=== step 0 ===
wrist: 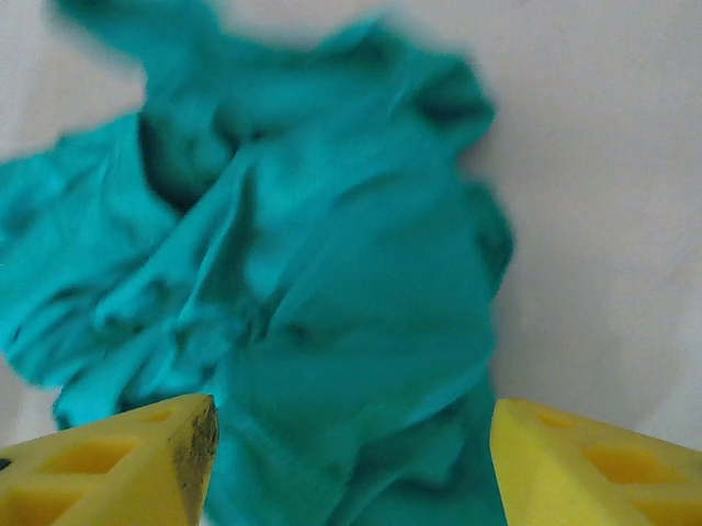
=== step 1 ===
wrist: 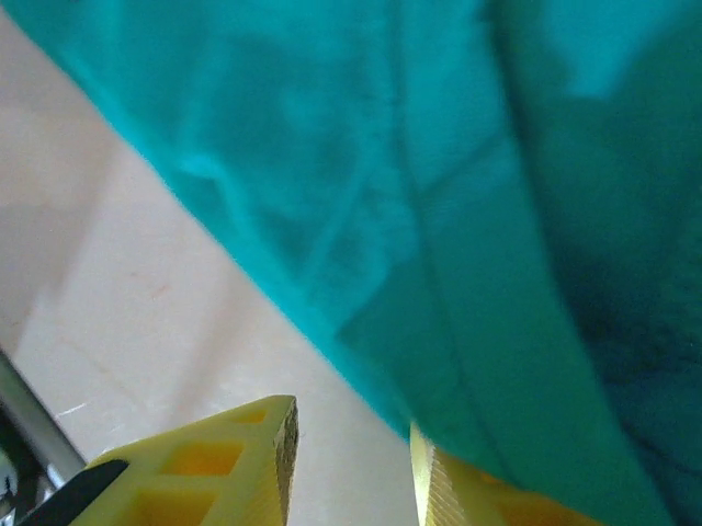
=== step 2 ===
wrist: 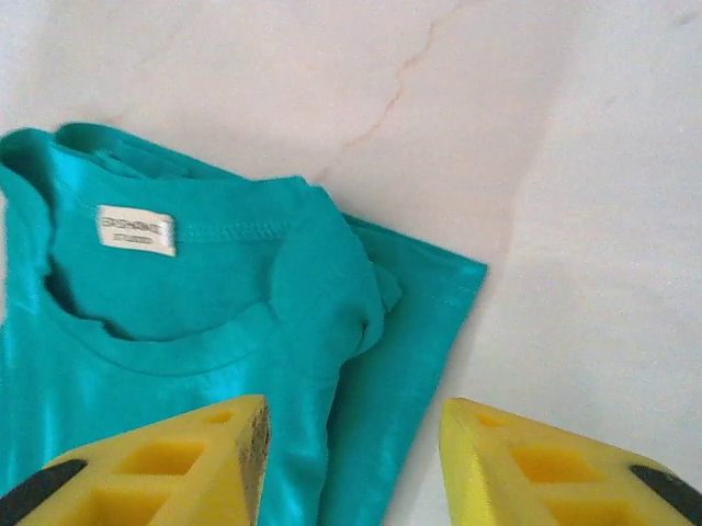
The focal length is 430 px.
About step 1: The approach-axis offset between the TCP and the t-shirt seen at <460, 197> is 0.6 cm.
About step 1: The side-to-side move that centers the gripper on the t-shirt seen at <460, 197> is 1.9 cm to the right.
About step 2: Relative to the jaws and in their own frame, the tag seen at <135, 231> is 9.0 cm to the left, 0.5 cm up and 9.3 cm forward.
